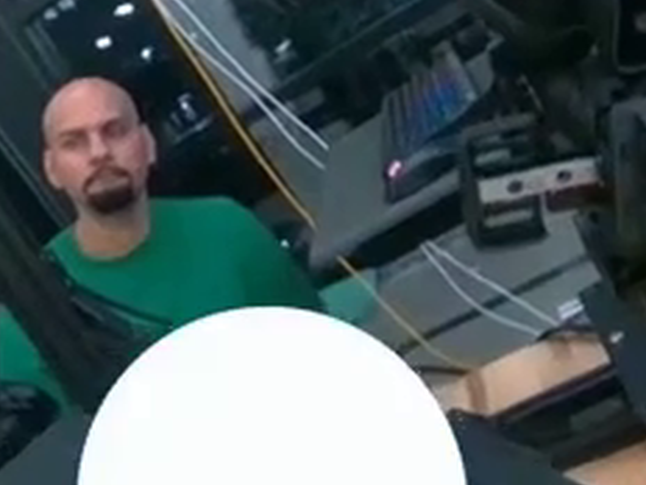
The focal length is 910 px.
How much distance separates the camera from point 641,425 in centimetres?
57.8

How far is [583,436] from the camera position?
0.592m

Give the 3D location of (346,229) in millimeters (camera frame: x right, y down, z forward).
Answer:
(24, -15, 1132)

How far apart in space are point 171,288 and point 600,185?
1066mm

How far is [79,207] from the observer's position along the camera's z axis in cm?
142.2

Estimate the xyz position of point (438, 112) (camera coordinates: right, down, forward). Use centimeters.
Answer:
(14.5, -16.8, 123.2)

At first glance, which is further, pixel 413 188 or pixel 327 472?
pixel 413 188

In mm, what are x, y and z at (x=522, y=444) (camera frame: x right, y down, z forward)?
(127, 133, 608)

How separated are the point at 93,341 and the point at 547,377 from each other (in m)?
0.347

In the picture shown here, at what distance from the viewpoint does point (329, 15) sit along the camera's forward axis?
11.459 feet

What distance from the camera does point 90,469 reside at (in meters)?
0.080

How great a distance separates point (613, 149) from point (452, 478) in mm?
346

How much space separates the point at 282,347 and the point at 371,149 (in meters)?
1.314

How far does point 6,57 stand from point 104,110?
1.776 m

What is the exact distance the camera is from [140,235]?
1.448m

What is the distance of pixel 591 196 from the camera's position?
42.8 centimetres

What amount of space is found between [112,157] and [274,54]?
7.215 feet

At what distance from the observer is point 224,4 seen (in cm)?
347.3

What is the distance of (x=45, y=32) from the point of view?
11.329ft
